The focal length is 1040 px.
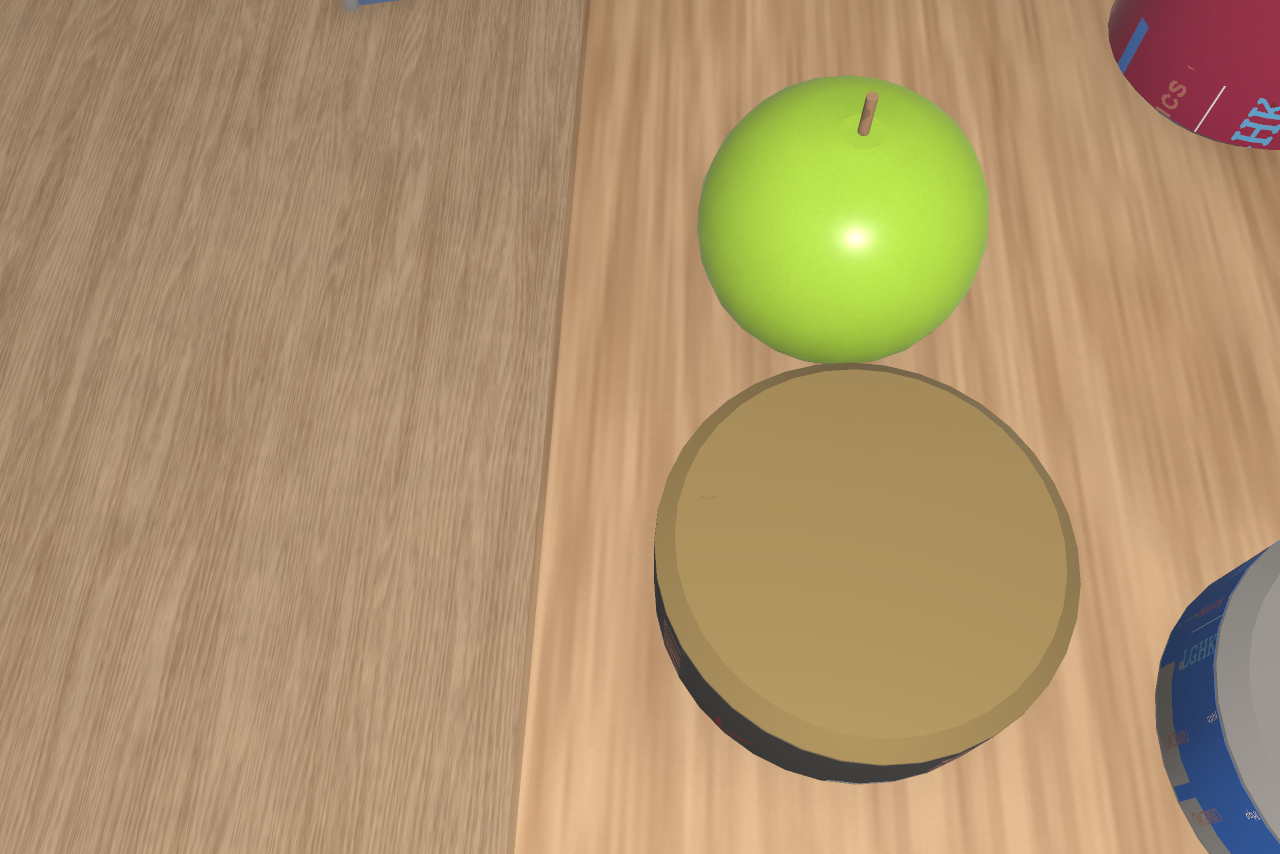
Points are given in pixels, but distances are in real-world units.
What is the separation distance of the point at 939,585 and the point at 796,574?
0.028 m

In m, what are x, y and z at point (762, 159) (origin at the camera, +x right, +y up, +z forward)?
(0.026, 0.057, 0.221)

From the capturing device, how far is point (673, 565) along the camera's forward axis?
204 mm

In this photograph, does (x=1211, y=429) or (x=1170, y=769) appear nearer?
(x=1170, y=769)

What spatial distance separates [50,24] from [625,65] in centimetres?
141.9

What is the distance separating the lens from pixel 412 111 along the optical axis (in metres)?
1.324

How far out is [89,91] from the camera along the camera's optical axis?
134.6 cm

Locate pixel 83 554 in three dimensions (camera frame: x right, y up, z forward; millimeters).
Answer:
(-572, -131, 1063)

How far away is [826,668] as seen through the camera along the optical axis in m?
0.194

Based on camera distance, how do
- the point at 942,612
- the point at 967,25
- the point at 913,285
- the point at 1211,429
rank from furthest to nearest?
the point at 967,25 → the point at 1211,429 → the point at 913,285 → the point at 942,612

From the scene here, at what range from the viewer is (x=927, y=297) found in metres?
0.222

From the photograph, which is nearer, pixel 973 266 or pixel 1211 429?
pixel 973 266

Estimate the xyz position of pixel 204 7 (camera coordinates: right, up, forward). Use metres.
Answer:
(-0.594, 0.572, 1.412)

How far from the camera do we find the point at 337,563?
41.55 inches

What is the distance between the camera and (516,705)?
0.990 m

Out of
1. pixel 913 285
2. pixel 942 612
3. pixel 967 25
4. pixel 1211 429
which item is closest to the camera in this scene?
pixel 942 612

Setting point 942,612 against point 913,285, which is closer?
point 942,612

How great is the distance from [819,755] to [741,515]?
0.156ft

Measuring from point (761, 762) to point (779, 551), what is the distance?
49mm

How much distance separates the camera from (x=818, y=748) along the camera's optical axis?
191 millimetres

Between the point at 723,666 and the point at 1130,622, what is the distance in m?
0.102

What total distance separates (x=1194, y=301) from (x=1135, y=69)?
7.2 centimetres

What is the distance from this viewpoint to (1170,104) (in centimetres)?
28.7
